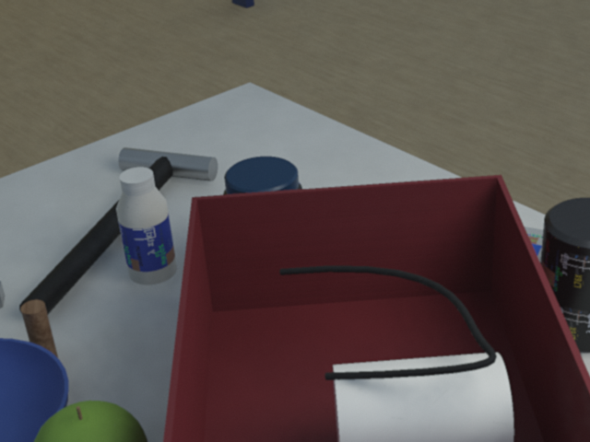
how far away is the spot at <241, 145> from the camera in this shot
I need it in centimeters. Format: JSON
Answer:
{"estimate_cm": 114.3}
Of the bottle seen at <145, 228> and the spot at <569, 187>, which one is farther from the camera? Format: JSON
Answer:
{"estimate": "spot at <569, 187>"}
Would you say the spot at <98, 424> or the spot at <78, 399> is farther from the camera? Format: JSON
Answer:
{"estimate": "spot at <78, 399>"}
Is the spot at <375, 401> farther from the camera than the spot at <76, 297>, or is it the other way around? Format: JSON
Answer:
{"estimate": "spot at <76, 297>"}
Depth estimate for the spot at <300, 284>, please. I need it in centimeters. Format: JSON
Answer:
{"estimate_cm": 85.2}
